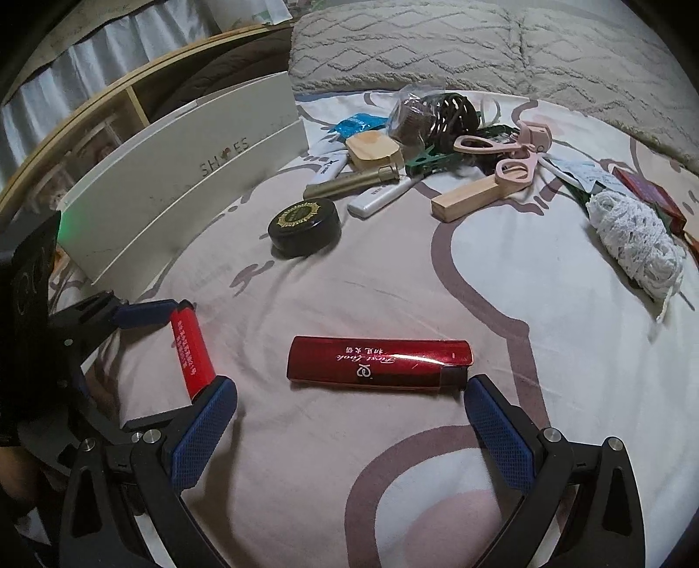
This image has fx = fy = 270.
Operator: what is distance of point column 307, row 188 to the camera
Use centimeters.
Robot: Close to 22.0 cm.
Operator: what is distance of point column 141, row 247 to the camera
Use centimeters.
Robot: Close to 19.0 cm.
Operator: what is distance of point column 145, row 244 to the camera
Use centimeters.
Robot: Close to 19.3 cm.
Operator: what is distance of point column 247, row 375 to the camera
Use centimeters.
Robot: Close to 12.5 cm.
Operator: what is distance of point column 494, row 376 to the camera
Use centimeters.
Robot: Close to 9.6 cm.
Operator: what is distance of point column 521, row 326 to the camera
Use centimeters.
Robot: Close to 10.5 cm.
